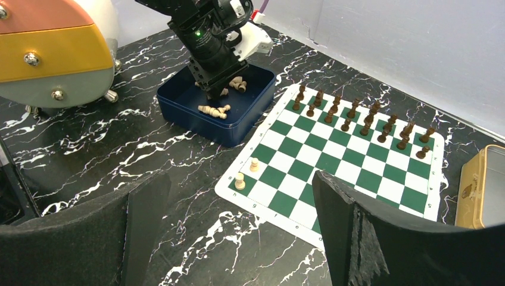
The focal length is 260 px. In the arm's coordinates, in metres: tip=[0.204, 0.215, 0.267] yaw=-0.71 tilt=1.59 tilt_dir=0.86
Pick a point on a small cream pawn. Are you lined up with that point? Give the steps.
Small cream pawn: at (239, 178)
Spot straight below the gripper: (246, 285)
Error right in the image ≈ -0.012 m
Error up in the image ≈ 0.146 m
Image right, in the arm's axes = (cos(yaw), sin(yaw)) = (cos(-0.71), sin(-0.71)) = (0.758, -0.652)
Image up, in the arm's axes = (-sin(yaw), cos(yaw)) = (0.652, 0.758)
Move = error right · image right + error up · image up = -0.012 · (0.758, -0.652) + 0.146 · (0.652, 0.758) = (0.086, 0.118) m
New position = tip + move = (0.204, 0.215) + (0.086, 0.118) = (0.290, 0.333) m
Length of the move = √(0.086² + 0.118²) = 0.146 m
Lined up (within 0.02 m)? 0.146 ≥ 0.02, so no
